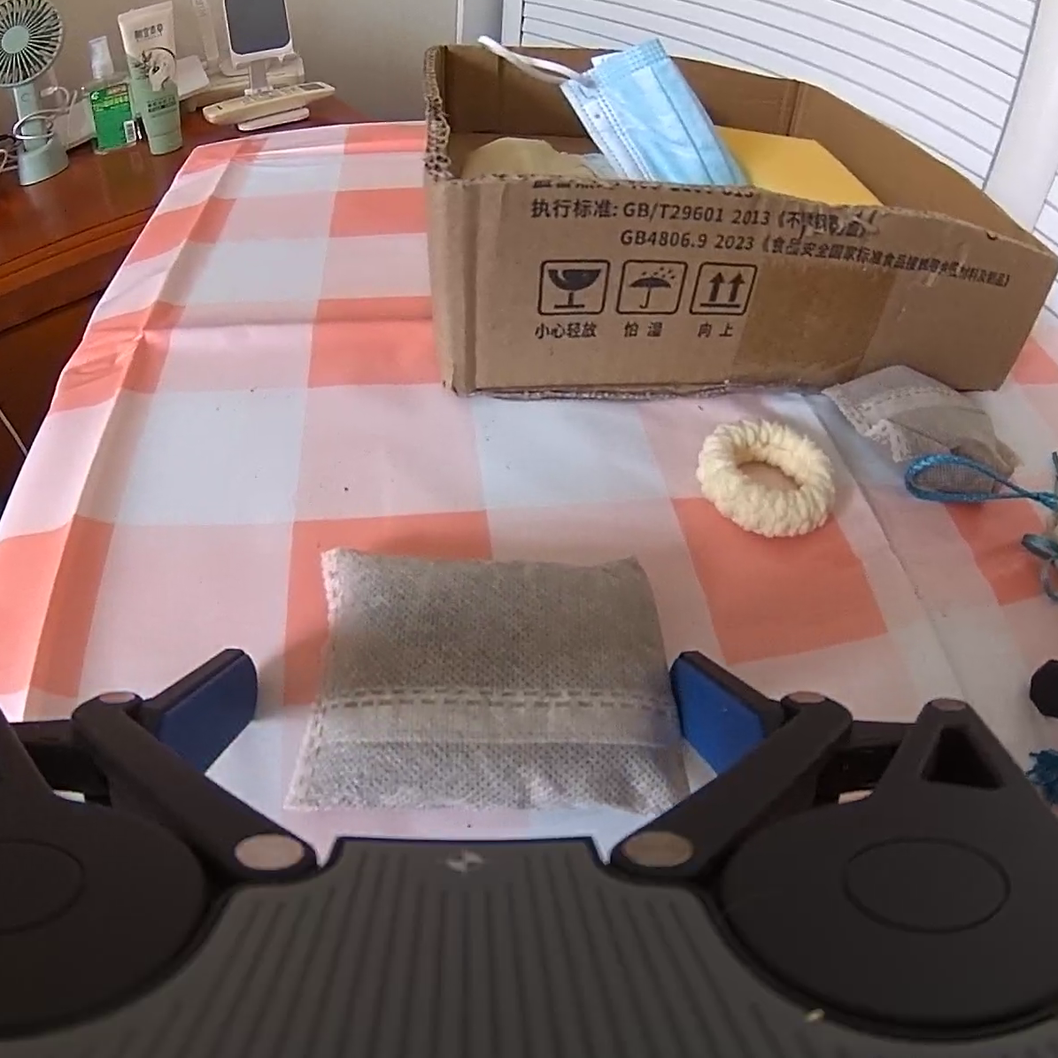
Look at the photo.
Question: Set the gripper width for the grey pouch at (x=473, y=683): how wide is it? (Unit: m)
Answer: about 0.070 m

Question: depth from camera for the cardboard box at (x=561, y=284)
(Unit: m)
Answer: about 0.178 m

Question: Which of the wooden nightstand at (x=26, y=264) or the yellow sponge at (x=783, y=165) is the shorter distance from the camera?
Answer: the yellow sponge

